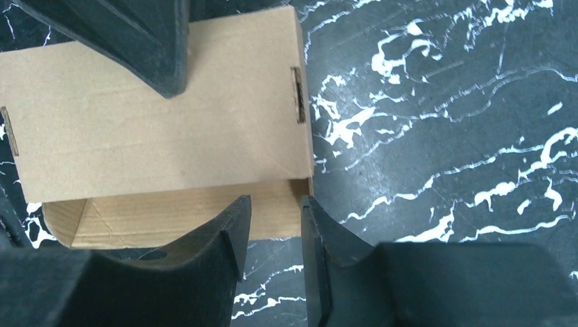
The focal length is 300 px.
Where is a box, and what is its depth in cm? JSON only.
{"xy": [137, 161], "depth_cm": 17.2}
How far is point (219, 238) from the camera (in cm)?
9.2
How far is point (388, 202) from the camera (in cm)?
21.6
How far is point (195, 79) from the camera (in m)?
0.162
